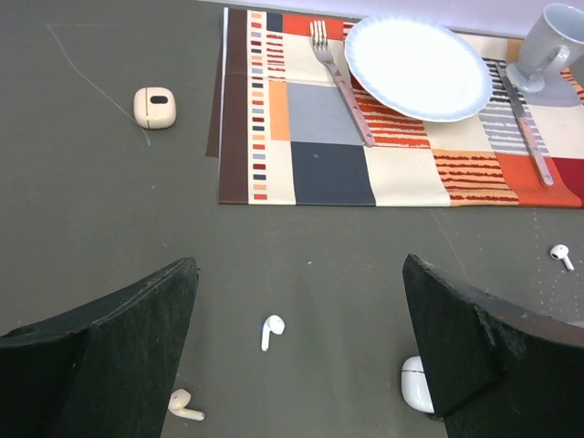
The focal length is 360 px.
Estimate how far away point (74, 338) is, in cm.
7.1
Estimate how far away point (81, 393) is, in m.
0.073
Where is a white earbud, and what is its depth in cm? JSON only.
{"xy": [275, 324], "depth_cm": 32.1}
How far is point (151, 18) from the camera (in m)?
0.493
